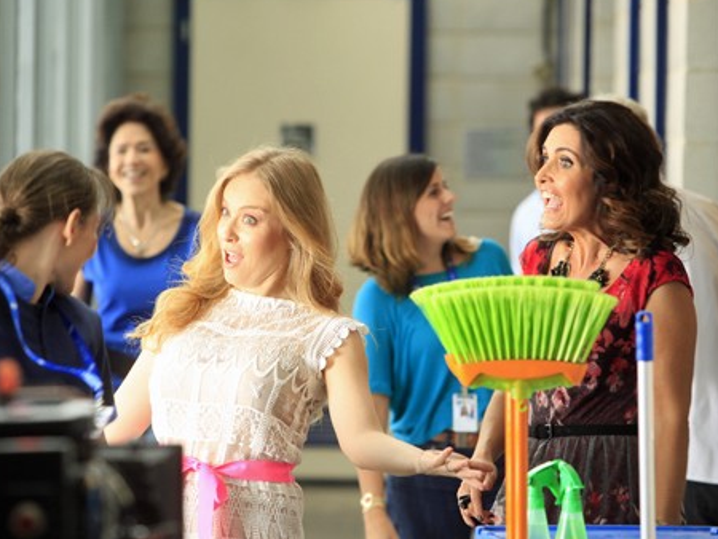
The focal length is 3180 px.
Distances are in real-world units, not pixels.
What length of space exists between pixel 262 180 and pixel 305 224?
0.11m

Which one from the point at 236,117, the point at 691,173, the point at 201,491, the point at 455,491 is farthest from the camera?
the point at 236,117

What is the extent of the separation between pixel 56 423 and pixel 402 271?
485 cm

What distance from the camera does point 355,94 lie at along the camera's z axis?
56.4ft

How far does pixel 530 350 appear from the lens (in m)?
4.29

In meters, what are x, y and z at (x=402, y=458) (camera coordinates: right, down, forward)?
(0.07, 0.31, 5.26)

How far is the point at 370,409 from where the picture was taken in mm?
5419

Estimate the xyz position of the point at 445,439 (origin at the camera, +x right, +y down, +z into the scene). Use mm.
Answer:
(210, 411, 7701)

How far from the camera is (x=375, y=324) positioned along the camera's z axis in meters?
7.71

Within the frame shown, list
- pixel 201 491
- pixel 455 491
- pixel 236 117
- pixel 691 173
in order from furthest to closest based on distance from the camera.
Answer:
pixel 236 117, pixel 691 173, pixel 455 491, pixel 201 491

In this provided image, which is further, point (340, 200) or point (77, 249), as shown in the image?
point (340, 200)

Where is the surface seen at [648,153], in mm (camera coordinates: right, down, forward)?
(538, -215, 5906)

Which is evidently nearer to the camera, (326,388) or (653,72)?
(326,388)

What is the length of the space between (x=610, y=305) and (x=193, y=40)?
12.8 meters

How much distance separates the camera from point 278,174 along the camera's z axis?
5.63 m

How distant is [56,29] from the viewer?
12.6 m

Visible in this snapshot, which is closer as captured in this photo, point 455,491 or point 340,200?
point 455,491

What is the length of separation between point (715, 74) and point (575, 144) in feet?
18.0

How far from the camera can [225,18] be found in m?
17.0

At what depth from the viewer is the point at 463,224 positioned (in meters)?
17.1

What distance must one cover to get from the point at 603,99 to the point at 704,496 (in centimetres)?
213

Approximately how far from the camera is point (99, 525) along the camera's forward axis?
9.80ft
